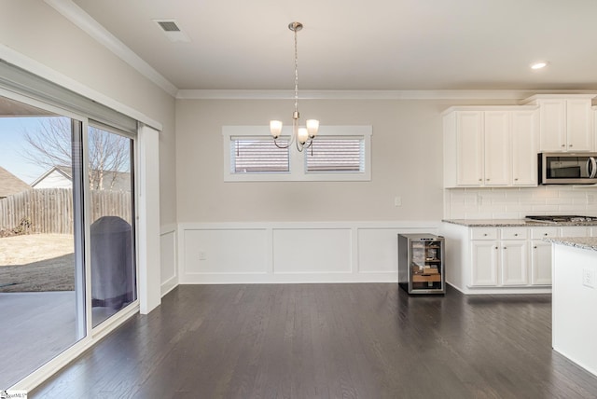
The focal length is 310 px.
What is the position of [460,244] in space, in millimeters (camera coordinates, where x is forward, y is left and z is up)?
(4012, -2071, -579)

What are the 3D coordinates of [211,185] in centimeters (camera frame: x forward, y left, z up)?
(444, 123, 20)

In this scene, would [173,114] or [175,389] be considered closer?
[175,389]

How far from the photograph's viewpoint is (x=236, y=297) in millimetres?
3844

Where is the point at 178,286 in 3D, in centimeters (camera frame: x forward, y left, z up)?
(431, 165, -120)

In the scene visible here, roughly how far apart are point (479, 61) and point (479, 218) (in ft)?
6.89

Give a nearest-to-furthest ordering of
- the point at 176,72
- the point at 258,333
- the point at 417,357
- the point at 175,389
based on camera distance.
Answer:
the point at 175,389 → the point at 417,357 → the point at 258,333 → the point at 176,72

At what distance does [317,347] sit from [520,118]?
3887 millimetres

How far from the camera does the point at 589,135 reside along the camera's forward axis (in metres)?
4.10

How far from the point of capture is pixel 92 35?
2.61 meters

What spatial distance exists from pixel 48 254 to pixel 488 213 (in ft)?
16.3

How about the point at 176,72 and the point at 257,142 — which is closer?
the point at 176,72

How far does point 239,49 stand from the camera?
122 inches

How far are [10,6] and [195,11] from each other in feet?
3.70

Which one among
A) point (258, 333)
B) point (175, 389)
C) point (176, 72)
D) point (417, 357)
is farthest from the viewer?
point (176, 72)

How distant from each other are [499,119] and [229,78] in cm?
354

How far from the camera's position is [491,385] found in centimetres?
208

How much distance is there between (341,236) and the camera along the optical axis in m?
4.45

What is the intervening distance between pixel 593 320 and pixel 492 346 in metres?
0.72

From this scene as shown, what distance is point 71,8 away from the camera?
2.30 meters

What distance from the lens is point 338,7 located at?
2.40 metres

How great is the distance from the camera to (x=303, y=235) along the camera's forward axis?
4449 mm

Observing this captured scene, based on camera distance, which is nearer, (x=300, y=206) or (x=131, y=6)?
(x=131, y=6)
